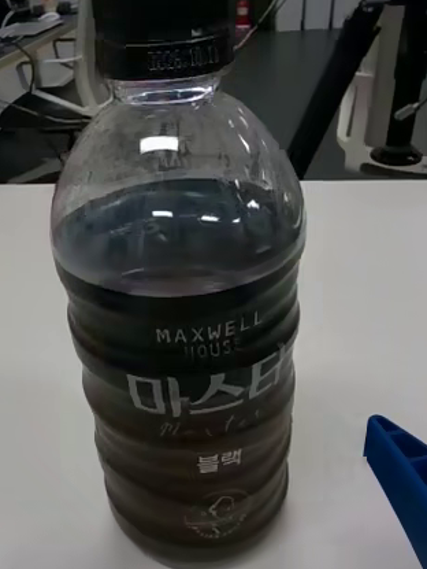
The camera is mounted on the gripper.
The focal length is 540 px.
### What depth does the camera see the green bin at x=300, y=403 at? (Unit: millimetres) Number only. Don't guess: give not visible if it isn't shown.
not visible

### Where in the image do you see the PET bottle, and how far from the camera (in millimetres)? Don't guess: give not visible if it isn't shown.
x=178, y=295, 121 millimeters

